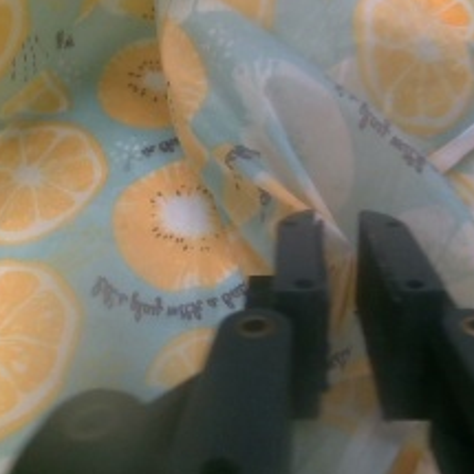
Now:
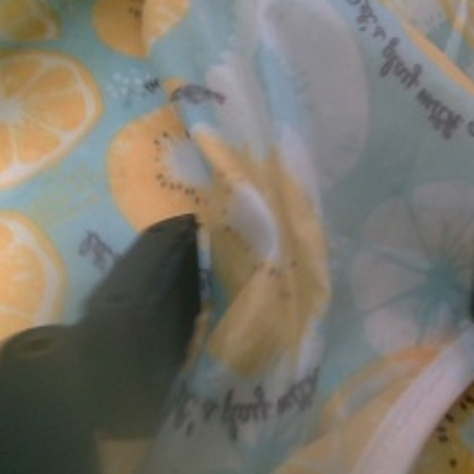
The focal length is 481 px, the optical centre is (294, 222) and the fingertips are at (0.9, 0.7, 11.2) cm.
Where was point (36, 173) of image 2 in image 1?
[55, 228]
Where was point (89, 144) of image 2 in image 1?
[97, 203]
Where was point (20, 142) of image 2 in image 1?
[41, 201]
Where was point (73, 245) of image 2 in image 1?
[87, 288]
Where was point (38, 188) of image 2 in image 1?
[57, 241]
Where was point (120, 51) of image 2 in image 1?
[121, 122]
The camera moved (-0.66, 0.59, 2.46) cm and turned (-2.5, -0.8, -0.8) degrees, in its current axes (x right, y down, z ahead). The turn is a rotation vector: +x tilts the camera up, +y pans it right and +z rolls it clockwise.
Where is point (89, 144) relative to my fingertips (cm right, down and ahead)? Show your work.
Same point in image 1: (97, 203)
Lens distortion: small
With the camera's turn undone = (97, 203) rotated by (2.5, 0.8, 0.8) degrees = (105, 179)
Parallax in y = 179 - 144 = 35 px
Pixels from centre = 179 - 222 = -43 px
Depth = (focal length · move down - pixels from centre · move ahead) / parallax = (481 · 0.59 - (-43) · 2.46) / 35 = (283.79 - (-105.78)) / 35 = 389.57 / 35 = 11.1 cm
Right of the camera = (x - centre x) · depth / focal length = (89 - 294) · 11.1 / 481 = -4.7 cm
Down from the camera = (y - centre y) · depth / focal length = (144 - 222) · 11.1 / 481 = -1.8 cm
Offset = (right, down, depth) - fingertips = (-4.7, -1.8, 11.1) - (0.9, 0.7, 11.2) = (-5.6, -2.5, -0.1) cm
Between the fingers? no
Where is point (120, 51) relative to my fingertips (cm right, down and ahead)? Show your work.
Same point in image 1: (121, 122)
Lens distortion: small
With the camera's turn undone = (121, 122) rotated by (2.5, 0.8, 0.8) degrees = (128, 98)
Parallax in y = 98 - 51 = 47 px
Pixels from centre = 98 - 222 = -124 px
Depth = (focal length · move down - pixels from centre · move ahead) / parallax = (481 · 0.59 - (-124) · 2.46) / 47 = (283.79 - (-305.04)) / 47 = 588.83 / 47 = 12.5 cm
Right of the camera = (x - centre x) · depth / focal length = (120 - 294) · 12.5 / 481 = -4.5 cm
Down from the camera = (y - centre y) · depth / focal length = (51 - 222) · 12.5 / 481 = -4.4 cm
Offset = (right, down, depth) - fingertips = (-4.5, -4.4, 12.5) - (0.9, 0.7, 11.2) = (-5.4, -5.1, 1.3) cm
Between the fingers? no
